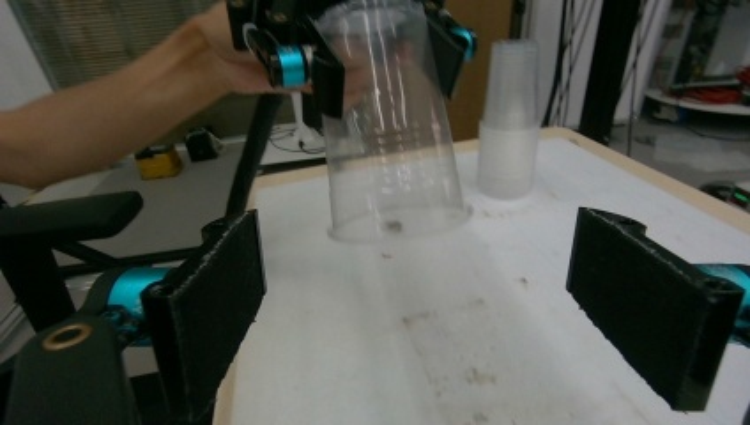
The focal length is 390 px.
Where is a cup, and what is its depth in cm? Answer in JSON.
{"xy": [397, 199], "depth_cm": 14.5}
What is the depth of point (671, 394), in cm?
6.7
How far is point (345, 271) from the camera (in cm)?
39.2
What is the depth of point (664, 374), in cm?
6.9
